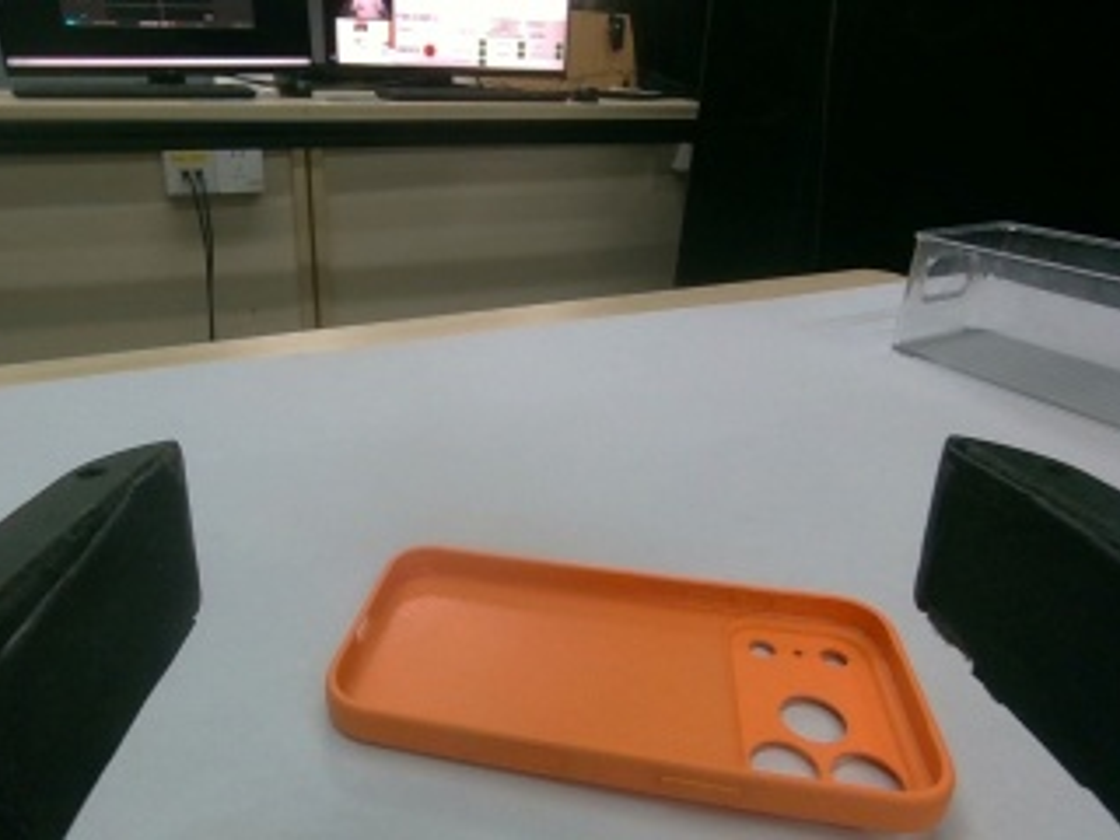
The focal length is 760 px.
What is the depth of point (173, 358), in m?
0.489
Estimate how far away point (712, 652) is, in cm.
22.7
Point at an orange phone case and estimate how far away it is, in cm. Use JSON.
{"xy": [638, 684], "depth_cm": 21.6}
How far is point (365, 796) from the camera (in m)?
0.183
